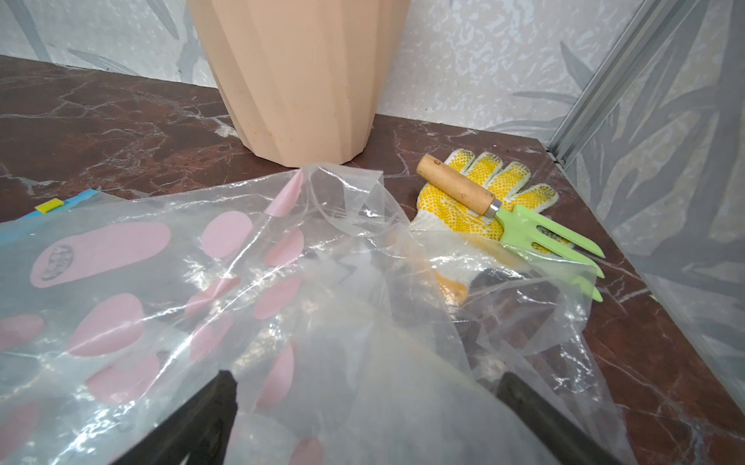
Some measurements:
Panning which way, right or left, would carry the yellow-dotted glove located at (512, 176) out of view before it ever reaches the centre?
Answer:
left
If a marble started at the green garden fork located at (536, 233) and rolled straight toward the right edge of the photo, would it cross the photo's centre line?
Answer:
no
